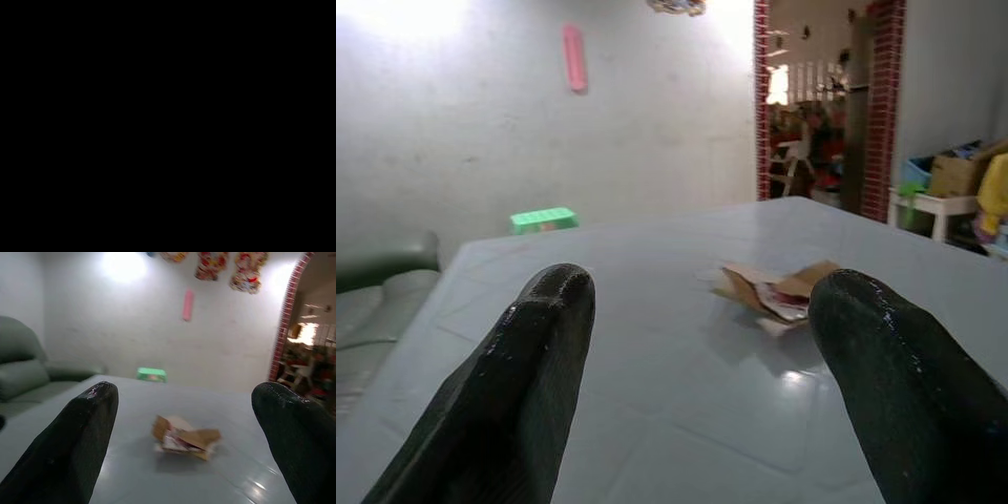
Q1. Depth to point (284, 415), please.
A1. About 7.6 cm.

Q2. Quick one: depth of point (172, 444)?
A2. About 42.0 cm.

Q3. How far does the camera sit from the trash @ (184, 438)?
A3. About 44.7 cm.

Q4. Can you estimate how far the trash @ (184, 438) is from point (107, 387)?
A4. About 38.2 cm.

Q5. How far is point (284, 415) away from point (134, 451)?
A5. About 39.6 cm.

